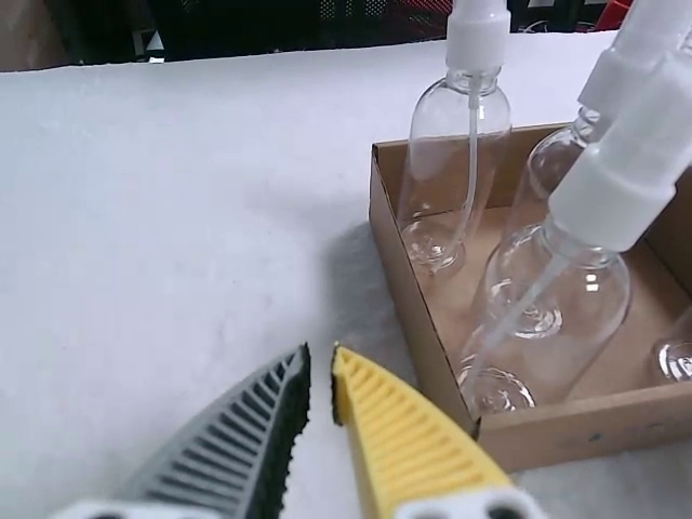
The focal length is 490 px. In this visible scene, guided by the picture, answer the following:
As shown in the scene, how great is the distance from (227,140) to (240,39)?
0.344 m

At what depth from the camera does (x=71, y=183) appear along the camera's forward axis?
32.6 cm

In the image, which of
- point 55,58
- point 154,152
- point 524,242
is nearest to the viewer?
point 524,242

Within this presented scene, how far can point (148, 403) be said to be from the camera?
8.89 inches

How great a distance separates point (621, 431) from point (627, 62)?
137mm

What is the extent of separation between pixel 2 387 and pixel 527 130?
29.4cm

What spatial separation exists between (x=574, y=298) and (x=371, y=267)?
0.142 meters

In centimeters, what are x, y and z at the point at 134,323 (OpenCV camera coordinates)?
(-11.0, 3.3, 25.5)

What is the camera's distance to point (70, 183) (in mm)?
326

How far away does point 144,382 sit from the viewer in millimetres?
233

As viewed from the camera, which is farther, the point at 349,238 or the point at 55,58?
the point at 55,58

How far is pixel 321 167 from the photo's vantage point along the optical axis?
1.121 ft

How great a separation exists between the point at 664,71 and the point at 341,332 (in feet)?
0.593

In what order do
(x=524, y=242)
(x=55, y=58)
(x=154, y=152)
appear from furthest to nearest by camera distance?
1. (x=55, y=58)
2. (x=154, y=152)
3. (x=524, y=242)

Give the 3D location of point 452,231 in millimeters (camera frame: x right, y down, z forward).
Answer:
(58, -16, 266)

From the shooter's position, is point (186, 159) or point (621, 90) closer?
point (621, 90)

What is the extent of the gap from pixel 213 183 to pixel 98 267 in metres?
0.091

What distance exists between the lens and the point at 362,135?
366mm

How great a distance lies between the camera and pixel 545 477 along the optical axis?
20.9cm

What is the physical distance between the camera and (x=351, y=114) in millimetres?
386

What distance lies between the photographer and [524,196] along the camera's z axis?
208 mm

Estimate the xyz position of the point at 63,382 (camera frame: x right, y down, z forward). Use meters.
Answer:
(-0.134, 0.057, 0.232)

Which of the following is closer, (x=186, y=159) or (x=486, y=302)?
(x=486, y=302)
